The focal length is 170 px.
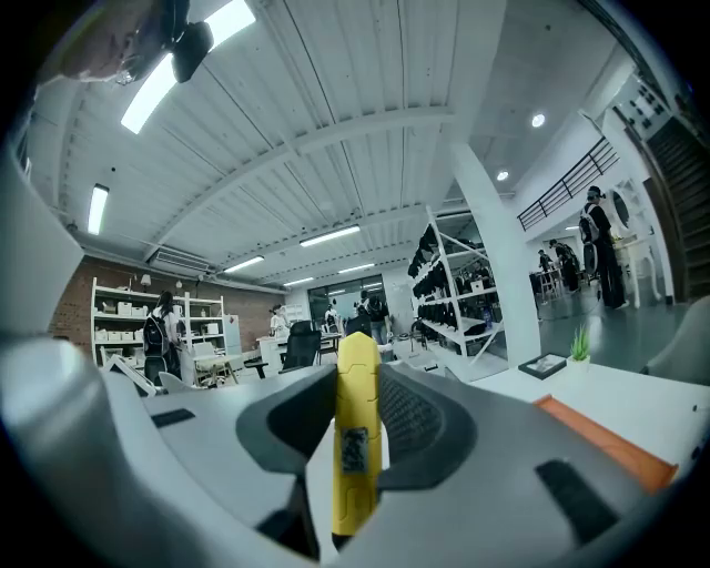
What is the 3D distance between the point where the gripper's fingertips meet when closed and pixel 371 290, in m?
4.79

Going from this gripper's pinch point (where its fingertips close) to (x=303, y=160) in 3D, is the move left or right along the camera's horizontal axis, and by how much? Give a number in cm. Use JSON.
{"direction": "left", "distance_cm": 69.2}

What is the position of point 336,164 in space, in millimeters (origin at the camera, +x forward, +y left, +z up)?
(1988, 293, 1612)

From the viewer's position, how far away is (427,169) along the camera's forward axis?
224.9cm

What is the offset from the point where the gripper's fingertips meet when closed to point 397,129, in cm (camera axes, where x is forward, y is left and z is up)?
(143.0, -47.2, 187.4)

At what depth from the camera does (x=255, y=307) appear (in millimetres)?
5081

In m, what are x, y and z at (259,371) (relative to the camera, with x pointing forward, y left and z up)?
(1.494, 1.042, -0.923)

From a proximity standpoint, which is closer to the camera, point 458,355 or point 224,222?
point 458,355

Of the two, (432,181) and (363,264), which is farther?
(363,264)

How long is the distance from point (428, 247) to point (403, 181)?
4.691 ft

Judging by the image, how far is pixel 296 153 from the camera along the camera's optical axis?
1468 millimetres

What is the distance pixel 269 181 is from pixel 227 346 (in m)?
4.17

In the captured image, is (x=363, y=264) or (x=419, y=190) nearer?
(x=419, y=190)

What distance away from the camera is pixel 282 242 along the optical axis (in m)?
3.73

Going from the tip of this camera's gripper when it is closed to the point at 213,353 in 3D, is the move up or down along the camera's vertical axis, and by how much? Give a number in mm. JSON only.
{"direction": "down", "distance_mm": 1618}

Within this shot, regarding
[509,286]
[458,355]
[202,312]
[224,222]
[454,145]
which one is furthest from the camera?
[202,312]

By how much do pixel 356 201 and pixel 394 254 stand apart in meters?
2.34

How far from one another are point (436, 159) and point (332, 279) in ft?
12.87

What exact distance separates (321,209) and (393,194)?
135.1cm

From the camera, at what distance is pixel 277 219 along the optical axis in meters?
2.87

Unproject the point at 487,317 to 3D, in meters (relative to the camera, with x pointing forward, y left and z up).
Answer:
(1.507, -1.374, -0.367)

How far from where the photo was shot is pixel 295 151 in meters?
1.44

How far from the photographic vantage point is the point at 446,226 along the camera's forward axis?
1.88m

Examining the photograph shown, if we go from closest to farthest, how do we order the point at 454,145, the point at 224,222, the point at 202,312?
the point at 454,145 < the point at 224,222 < the point at 202,312

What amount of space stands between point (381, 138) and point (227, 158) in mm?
1853

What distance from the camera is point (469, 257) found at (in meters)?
1.78

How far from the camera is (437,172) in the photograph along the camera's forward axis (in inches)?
86.40
